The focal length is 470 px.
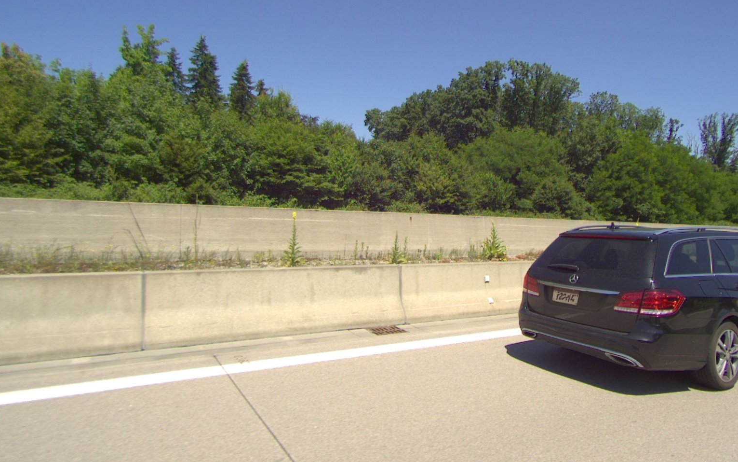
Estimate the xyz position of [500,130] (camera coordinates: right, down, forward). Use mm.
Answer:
(15594, -11383, 55334)

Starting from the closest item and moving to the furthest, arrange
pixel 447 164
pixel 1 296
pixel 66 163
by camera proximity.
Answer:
pixel 1 296 → pixel 66 163 → pixel 447 164

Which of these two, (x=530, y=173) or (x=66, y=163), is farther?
(x=530, y=173)

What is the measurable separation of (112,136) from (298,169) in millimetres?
11367

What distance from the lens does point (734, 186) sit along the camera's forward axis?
68.0 metres

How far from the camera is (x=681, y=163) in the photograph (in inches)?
2042

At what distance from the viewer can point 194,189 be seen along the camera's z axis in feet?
88.2

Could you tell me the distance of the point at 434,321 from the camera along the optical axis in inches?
122

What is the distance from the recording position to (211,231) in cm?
815

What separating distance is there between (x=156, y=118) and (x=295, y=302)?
25.6 metres

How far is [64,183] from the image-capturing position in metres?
25.9

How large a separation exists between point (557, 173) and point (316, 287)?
4853cm

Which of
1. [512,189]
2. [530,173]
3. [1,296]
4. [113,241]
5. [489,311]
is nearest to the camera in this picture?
[489,311]

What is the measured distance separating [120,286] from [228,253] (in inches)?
107

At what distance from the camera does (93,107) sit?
96.4ft

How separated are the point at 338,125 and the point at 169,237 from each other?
101 feet

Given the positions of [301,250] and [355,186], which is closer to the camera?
[301,250]

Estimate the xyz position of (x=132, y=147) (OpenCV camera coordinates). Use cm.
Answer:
(-1378, -472, 2817)

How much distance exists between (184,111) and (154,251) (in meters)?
26.0

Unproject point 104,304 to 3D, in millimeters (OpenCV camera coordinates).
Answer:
(-2958, 791, 5454)

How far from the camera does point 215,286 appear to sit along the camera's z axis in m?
6.00

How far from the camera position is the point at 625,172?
166 ft

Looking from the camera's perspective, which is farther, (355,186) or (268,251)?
(355,186)
